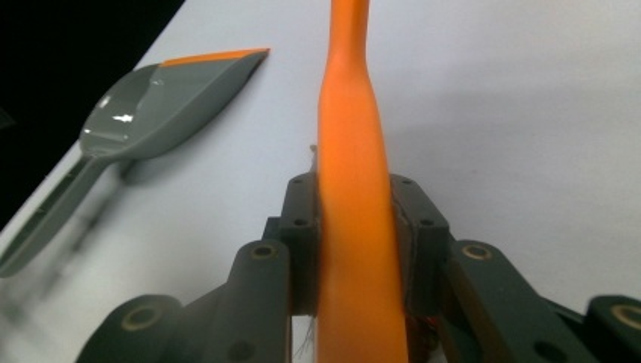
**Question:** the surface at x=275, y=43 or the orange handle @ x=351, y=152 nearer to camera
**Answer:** The orange handle @ x=351, y=152

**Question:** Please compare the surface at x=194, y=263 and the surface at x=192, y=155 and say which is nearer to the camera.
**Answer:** The surface at x=194, y=263

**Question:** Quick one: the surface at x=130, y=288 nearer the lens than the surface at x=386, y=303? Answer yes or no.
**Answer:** No

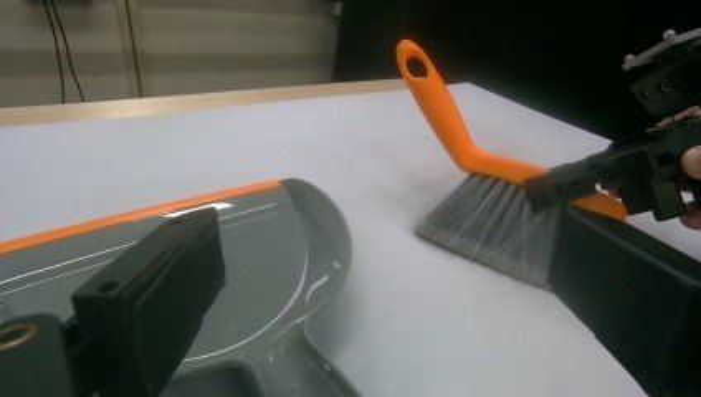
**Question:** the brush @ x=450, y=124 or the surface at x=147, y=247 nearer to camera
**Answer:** The surface at x=147, y=247

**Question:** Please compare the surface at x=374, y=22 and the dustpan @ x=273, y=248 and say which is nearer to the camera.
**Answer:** The dustpan @ x=273, y=248

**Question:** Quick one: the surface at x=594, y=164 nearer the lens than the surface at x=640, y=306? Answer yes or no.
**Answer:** No

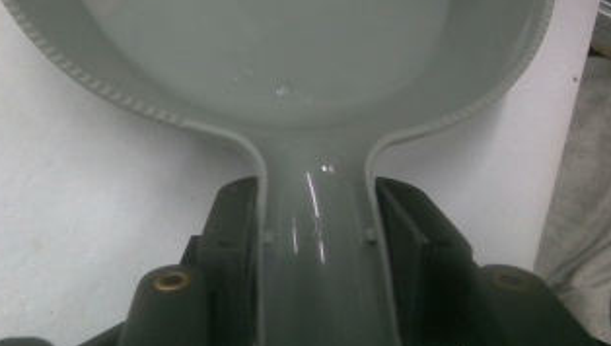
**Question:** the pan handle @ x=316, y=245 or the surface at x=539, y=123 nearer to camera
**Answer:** The pan handle @ x=316, y=245

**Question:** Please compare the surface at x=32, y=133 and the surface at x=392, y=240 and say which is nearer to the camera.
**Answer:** The surface at x=392, y=240

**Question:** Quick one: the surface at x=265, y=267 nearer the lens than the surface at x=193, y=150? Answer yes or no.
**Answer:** Yes

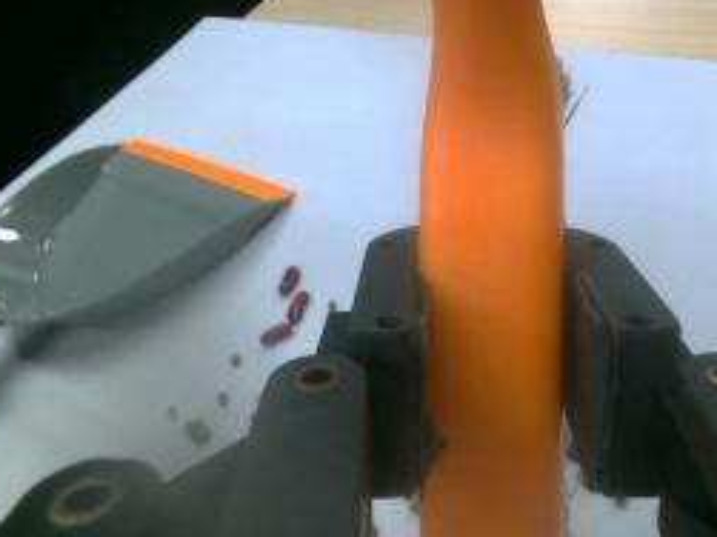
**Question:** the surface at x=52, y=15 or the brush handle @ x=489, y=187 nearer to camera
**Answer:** The brush handle @ x=489, y=187

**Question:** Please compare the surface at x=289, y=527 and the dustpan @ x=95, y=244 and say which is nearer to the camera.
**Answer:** The surface at x=289, y=527

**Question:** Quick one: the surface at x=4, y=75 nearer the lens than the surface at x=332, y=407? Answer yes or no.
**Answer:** No

